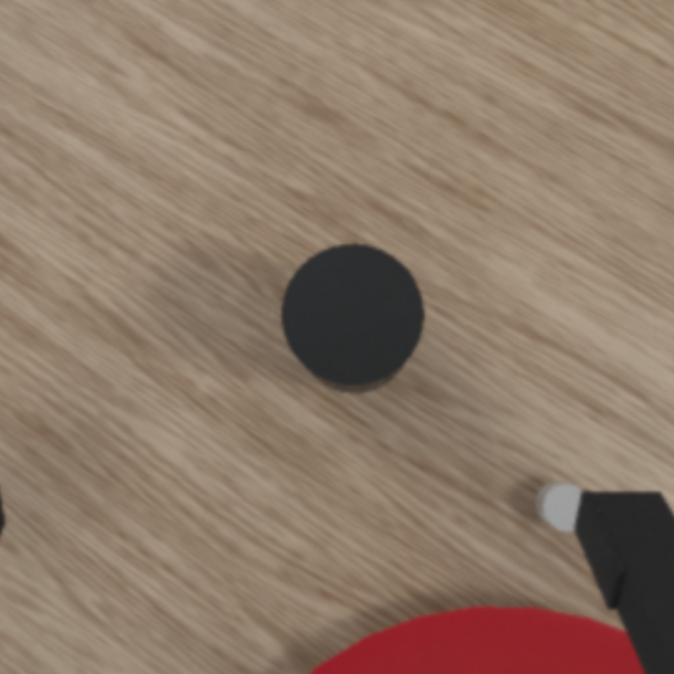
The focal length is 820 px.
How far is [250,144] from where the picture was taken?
0.360 meters

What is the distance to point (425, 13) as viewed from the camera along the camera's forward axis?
0.363 m

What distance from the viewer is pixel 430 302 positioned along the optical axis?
35.0 centimetres

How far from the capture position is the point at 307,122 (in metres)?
0.360

